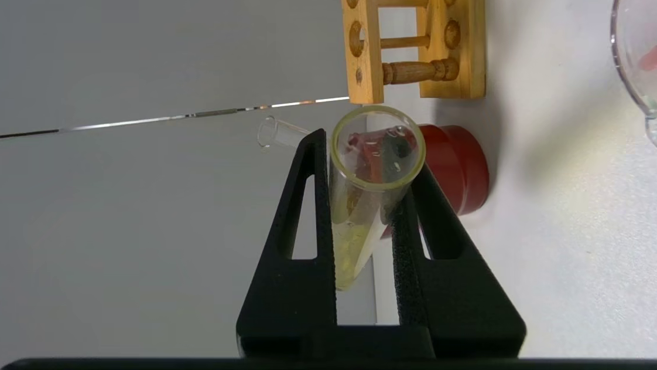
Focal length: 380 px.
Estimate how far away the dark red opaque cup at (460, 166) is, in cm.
27.4
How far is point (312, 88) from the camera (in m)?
0.451
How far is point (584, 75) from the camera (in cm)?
19.3
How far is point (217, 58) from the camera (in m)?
0.412
